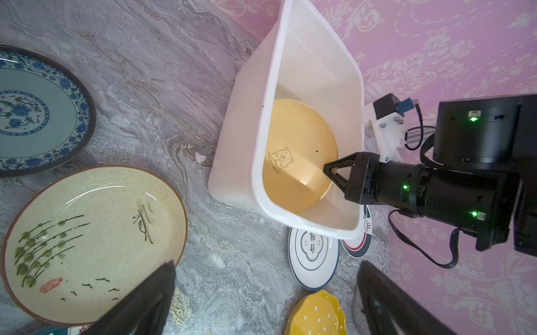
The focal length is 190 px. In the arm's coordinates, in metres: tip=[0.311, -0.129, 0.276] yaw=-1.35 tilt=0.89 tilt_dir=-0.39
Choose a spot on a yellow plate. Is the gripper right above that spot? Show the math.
Yellow plate: pixel (299, 156)
Where the gripper would land: (170, 231)
Gap right in the picture ≈ 0.196 m
Gap up in the picture ≈ 0.121 m
Picture right, in the arm's axes = (cos(yaw), sin(yaw)) = (cos(-1.35), sin(-1.35)) = (0.219, -0.976)
Picture up, in the arm's axes = (-sin(yaw), cos(yaw)) = (0.976, 0.219)
Move = gap right × picture right + gap up × picture up = 0.196 × (0.219, -0.976) + 0.121 × (0.976, 0.219) = (0.161, -0.165) m
Goal = tip + move = (0.311, -0.129) + (0.161, -0.165) = (0.472, -0.294) m
Length of the move = √(0.161² + (-0.165)²) = 0.231 m
Lined up (within 0.02 m)? 0.231 ≥ 0.02, so no
